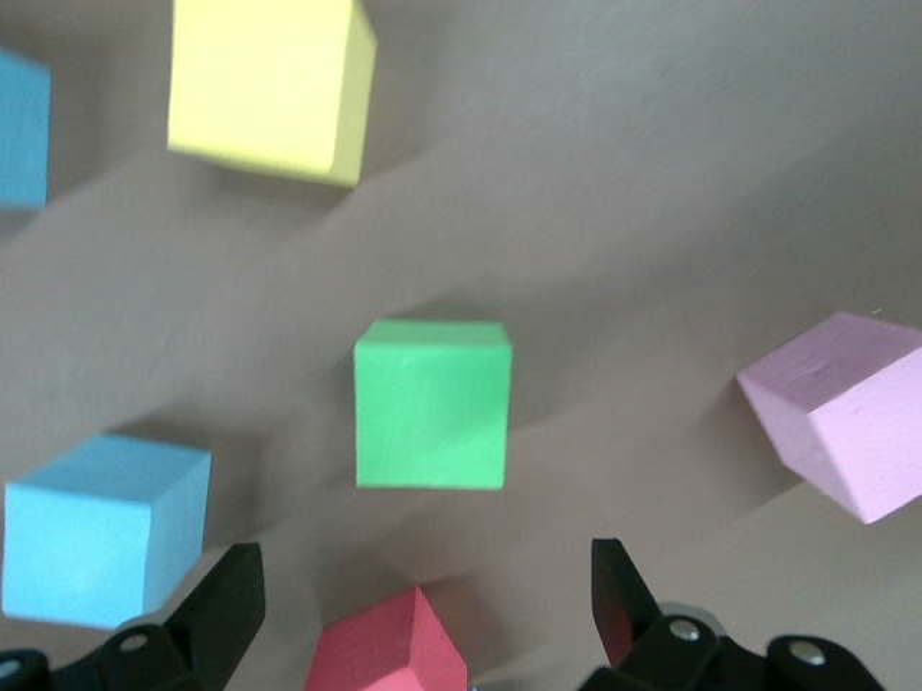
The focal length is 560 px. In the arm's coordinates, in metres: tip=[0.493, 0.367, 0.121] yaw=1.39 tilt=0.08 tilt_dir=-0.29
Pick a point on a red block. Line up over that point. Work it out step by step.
Red block: at (389, 642)
Going straight down, the gripper lands at: (437, 463)
Gap right in the image ≈ -0.026 m
Gap up in the image ≈ -0.101 m
Image right, in the arm's axes = (cos(yaw), sin(yaw)) = (cos(1.39), sin(1.39)) = (0.180, 0.984)
Image up, in the arm's axes = (-sin(yaw), cos(yaw)) = (-0.984, 0.180)
Move = gap right · image right + gap up · image up = -0.026 · (0.180, 0.984) + (-0.101) · (-0.984, 0.180) = (0.095, -0.044) m
Goal = tip + move = (0.493, 0.367) + (0.095, -0.044) = (0.588, 0.323) m
Length of the move = √(0.095² + (-0.044)²) = 0.105 m
Lined up to begin with (within 0.02 m)? 0.105 ≥ 0.02, so no
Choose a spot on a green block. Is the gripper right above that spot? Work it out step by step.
Green block: at (431, 402)
Going straight down, the gripper lands at: (437, 463)
Gap right in the image ≈ -0.002 m
Gap up in the image ≈ 0.026 m
Image right, in the arm's axes = (cos(yaw), sin(yaw)) = (cos(1.39), sin(1.39)) = (0.180, 0.984)
Image up, in the arm's axes = (-sin(yaw), cos(yaw)) = (-0.984, 0.180)
Move = gap right · image right + gap up · image up = -0.002 · (0.180, 0.984) + 0.026 · (-0.984, 0.180) = (-0.026, 0.003) m
Goal = tip + move = (0.493, 0.367) + (-0.026, 0.003) = (0.467, 0.370) m
Length of the move = √((-0.026)² + 0.003²) = 0.026 m
Lined up (within 0.02 m)? 0.026 ≥ 0.02, so no
